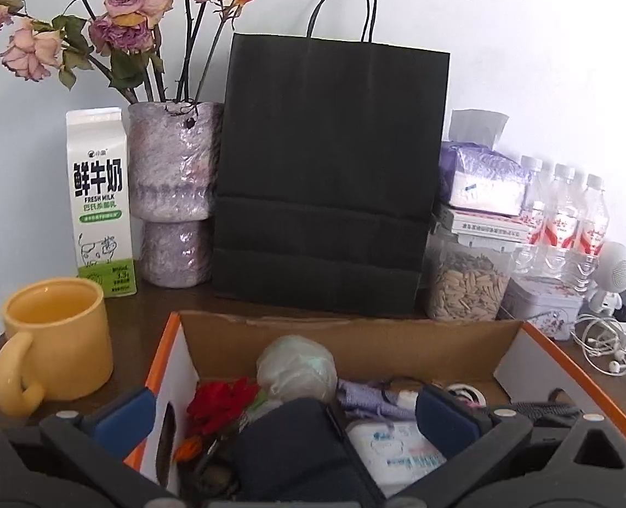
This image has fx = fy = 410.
Check whether the distance from the camera to point (x=306, y=330) exceeds 20 cm.
Answer:
Yes
depth from camera for point (x=414, y=87)
Answer:
42.0 cm
If you stretched a string from point (x=414, y=87) straight to point (x=489, y=325), how long would it be?
Answer:
26.4 cm
For this image, determine the depth of point (x=72, y=186).
Answer:
40.1 cm
In the actual world, point (x=116, y=280) is how far from point (x=255, y=344)?
Answer:
24.2 cm
